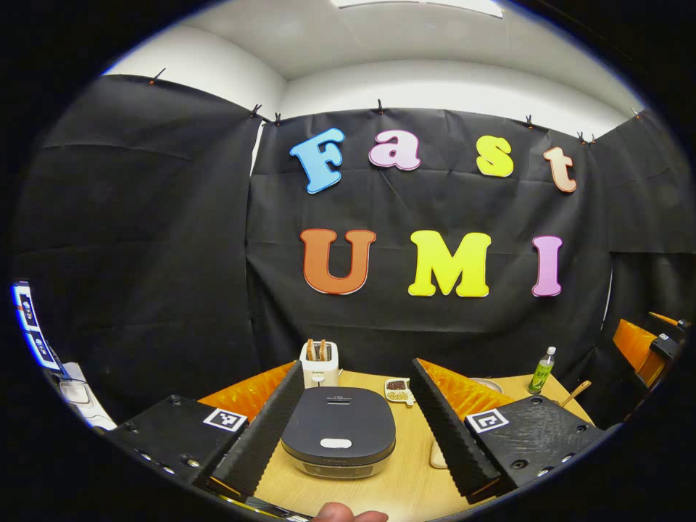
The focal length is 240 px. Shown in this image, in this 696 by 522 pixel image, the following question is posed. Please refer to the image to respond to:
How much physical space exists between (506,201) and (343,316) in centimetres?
90.5

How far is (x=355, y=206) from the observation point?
949mm

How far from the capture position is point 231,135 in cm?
82.2

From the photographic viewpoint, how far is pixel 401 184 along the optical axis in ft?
2.974

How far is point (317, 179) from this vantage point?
3.209 feet

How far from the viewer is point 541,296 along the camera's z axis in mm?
705

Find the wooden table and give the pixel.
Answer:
(410, 478)

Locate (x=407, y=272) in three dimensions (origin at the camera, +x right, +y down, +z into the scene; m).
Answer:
(0.236, 0.051, 0.901)

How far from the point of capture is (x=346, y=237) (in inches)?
37.52

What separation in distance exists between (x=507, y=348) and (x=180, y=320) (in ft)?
4.340

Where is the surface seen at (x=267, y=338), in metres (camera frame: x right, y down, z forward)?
(-0.398, 0.422, 1.022)

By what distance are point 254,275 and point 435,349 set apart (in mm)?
892

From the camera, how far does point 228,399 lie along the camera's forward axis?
0.082m

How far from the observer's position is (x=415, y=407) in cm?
55.7

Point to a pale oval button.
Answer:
[336, 443]

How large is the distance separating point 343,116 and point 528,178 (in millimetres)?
957

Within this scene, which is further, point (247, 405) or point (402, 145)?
point (402, 145)

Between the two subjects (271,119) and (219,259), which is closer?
(219,259)

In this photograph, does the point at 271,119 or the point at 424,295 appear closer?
the point at 424,295
